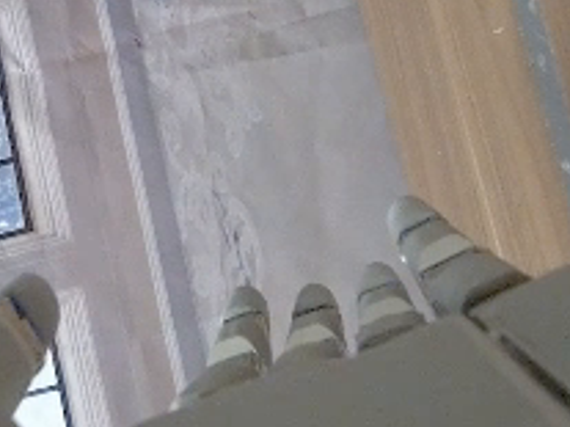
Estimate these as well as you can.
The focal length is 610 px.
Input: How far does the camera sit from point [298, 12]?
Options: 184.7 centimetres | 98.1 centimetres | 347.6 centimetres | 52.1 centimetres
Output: 52.1 centimetres
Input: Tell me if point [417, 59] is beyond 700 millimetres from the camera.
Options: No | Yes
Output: No
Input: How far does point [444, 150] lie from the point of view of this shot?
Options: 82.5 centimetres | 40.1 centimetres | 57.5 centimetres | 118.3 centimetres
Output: 40.1 centimetres
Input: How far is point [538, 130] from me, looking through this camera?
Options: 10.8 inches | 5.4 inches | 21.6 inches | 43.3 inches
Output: 10.8 inches
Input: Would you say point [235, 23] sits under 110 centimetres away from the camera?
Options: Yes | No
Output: Yes
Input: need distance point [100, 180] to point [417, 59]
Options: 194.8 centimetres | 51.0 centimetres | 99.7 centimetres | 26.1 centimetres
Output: 26.1 centimetres
